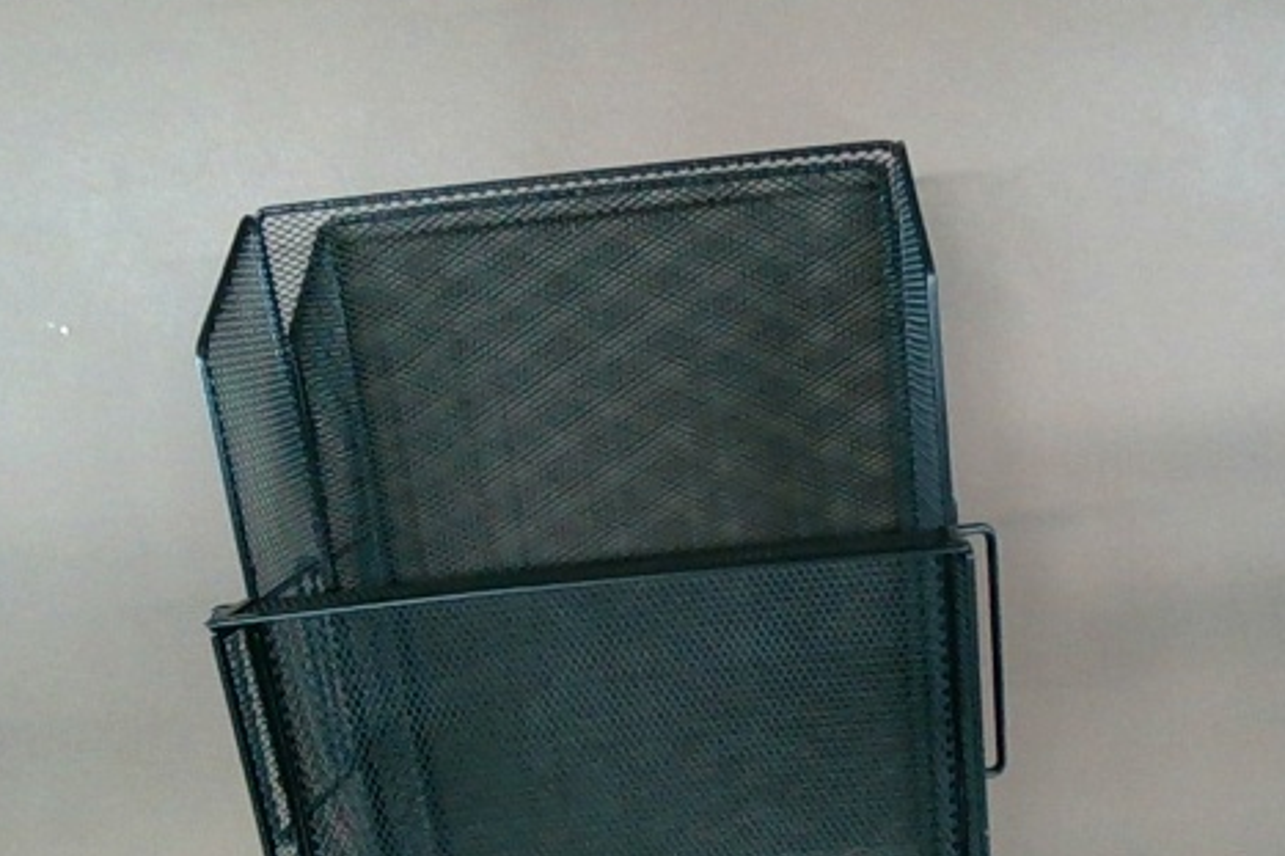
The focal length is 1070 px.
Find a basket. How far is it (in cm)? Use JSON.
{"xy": [598, 653], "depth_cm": 49.9}
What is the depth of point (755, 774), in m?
0.51
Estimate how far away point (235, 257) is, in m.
0.37
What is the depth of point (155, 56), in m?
0.45
